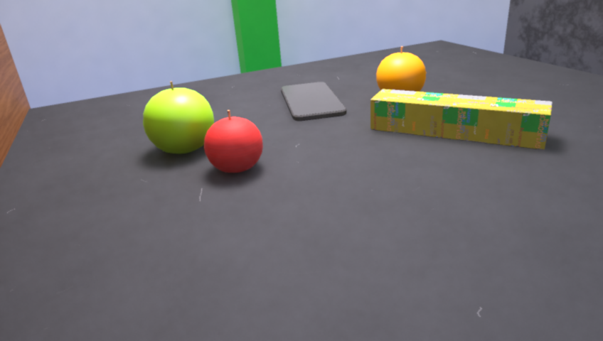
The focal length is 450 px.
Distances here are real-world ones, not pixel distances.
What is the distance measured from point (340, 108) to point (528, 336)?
41.2cm

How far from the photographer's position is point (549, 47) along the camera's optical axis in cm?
100.1

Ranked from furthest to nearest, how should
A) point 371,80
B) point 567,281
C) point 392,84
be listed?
point 371,80
point 392,84
point 567,281

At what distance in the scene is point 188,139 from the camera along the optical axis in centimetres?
50.3

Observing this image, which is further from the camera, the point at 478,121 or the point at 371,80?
the point at 371,80

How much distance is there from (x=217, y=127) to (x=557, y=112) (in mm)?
428

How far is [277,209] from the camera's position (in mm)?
405

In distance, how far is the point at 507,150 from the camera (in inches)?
18.87

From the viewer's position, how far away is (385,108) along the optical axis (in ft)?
1.769

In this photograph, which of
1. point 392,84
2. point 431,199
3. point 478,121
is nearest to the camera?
point 431,199

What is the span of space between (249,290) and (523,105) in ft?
1.190

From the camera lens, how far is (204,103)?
0.516 metres

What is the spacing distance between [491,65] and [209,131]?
0.566 m

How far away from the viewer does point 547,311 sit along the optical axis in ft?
0.899

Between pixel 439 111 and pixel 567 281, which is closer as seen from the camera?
pixel 567 281

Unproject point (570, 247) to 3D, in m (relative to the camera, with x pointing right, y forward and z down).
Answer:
(0.198, 0.327, 0.057)

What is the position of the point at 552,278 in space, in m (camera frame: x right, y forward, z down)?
(0.169, 0.300, 0.072)

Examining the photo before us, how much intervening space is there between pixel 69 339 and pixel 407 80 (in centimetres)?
50.5

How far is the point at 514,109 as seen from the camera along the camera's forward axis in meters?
0.475

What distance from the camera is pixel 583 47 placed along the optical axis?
92.7cm

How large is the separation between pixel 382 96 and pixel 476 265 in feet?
0.928

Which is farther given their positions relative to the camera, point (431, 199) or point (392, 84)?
point (392, 84)

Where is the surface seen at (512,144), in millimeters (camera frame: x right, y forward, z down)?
(231, 487, -28)
